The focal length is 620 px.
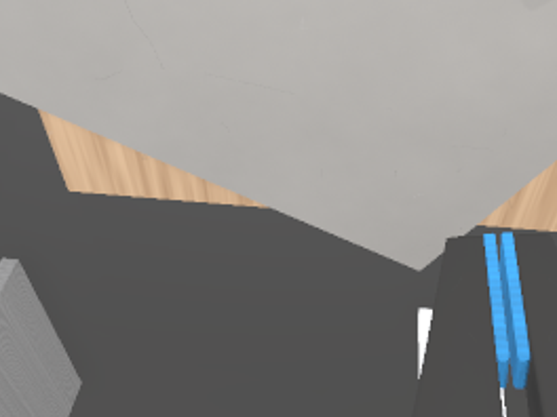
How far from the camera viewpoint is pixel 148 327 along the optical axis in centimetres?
247.8

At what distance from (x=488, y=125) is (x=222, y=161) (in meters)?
0.158

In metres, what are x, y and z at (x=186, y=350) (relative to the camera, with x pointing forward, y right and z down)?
(2.584, -0.330, 0.543)

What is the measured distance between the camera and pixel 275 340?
2.456 m

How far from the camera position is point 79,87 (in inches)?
14.12

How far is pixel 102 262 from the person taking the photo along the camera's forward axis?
2.193 metres

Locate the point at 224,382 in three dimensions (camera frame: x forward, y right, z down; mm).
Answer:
(2759, -201, 718)

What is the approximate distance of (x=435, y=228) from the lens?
1.328 feet

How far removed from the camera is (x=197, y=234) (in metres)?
2.022

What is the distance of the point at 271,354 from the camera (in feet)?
8.349

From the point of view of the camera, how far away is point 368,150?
36.1cm

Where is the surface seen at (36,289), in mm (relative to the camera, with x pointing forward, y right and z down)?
(2361, -780, 265)

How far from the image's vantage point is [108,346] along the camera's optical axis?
261.7 centimetres
